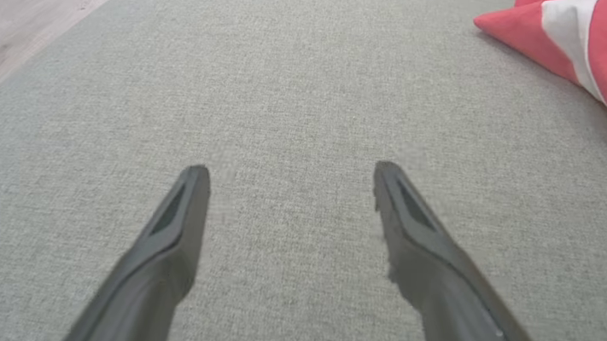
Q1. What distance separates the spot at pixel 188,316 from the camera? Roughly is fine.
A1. 168 millimeters

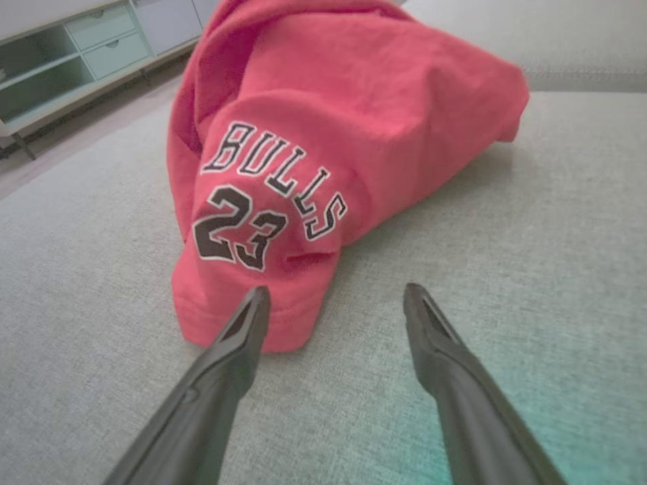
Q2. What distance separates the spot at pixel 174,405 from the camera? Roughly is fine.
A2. 64 millimeters

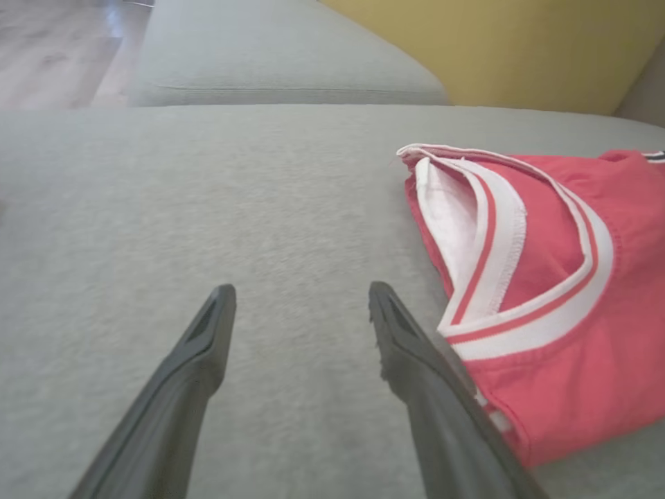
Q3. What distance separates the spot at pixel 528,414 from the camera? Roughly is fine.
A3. 126 millimeters

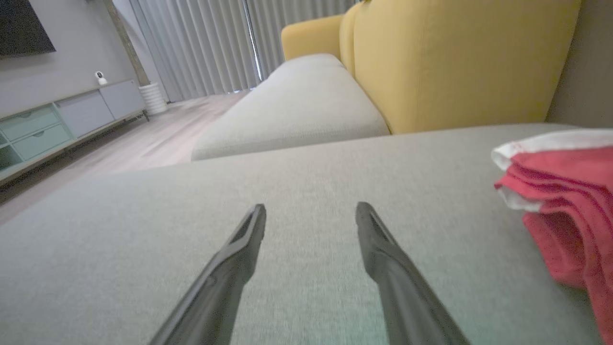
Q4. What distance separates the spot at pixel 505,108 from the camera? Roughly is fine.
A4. 463 millimeters

